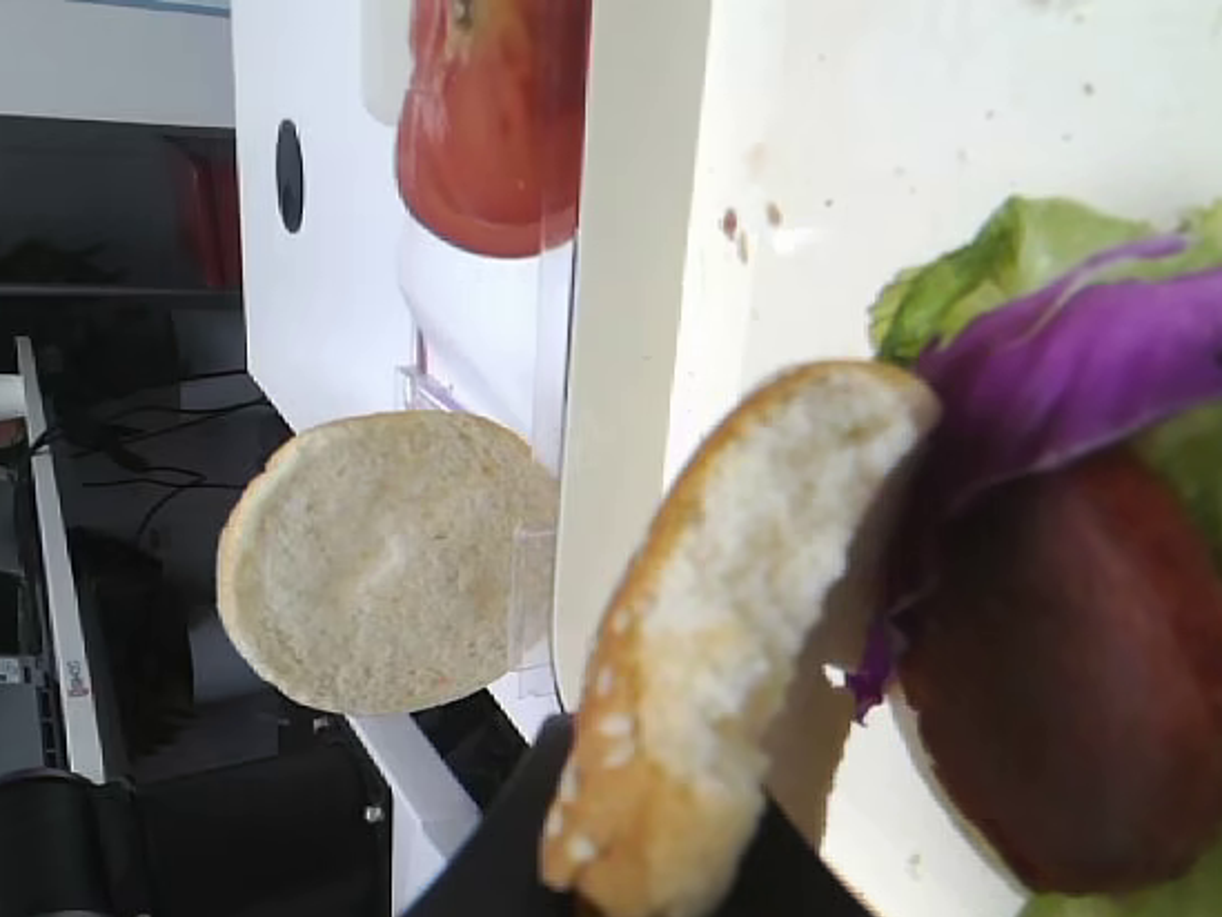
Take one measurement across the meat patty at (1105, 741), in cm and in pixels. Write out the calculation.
Actual size ≈ 4.6 cm
Edge pixels: (1004, 489), (1160, 879)
Size in pixels = √((1160 - 1004)² + (879 - 489)²) = 420 px
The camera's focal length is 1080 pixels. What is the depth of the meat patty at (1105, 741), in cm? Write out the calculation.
Distance from the camera = focal length · actual size / size in pixels = 1080 · 4.6 / 420 = 11.8 cm
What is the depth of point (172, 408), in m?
2.444
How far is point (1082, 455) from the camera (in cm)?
11.5
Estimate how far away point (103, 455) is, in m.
2.384
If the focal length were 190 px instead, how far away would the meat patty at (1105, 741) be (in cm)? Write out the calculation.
Distance from the camera = focal length · actual size / size in pixels = 190 · 4.6 / 420 = 2.1 cm
